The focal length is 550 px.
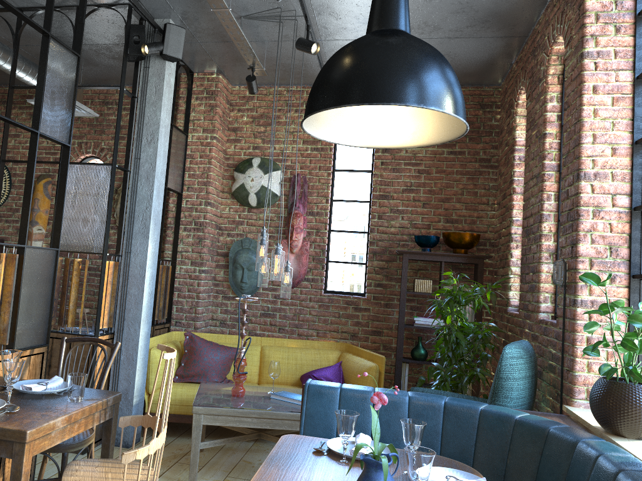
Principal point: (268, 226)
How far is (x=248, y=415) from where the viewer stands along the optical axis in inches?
138

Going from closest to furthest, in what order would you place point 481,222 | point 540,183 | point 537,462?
point 537,462 < point 540,183 < point 481,222

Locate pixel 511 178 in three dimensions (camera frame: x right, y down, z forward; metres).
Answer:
(1.99, -0.40, 4.54)

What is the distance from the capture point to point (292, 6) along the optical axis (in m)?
4.03

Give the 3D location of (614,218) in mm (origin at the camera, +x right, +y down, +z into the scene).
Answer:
(1769, -38, 2823)

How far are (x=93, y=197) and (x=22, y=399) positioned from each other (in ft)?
6.27

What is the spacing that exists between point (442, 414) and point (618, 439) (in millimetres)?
733

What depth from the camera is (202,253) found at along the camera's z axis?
534cm

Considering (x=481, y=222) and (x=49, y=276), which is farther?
(x=481, y=222)

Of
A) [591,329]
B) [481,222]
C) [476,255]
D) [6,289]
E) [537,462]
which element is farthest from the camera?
[481,222]

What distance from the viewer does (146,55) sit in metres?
4.15

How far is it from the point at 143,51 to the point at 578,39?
2.89 m

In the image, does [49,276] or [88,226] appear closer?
[49,276]

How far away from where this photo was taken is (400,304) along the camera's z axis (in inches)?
194

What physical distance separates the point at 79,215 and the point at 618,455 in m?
3.53

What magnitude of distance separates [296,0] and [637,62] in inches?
85.0

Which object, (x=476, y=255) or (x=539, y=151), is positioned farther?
(x=476, y=255)

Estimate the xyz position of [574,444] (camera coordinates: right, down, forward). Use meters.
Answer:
(1.20, 0.86, 2.17)

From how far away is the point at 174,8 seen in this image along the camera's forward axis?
4202mm

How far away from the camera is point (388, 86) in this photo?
1542mm

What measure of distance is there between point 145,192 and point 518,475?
10.1 ft

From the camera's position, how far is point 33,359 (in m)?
3.29

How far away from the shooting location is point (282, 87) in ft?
18.8
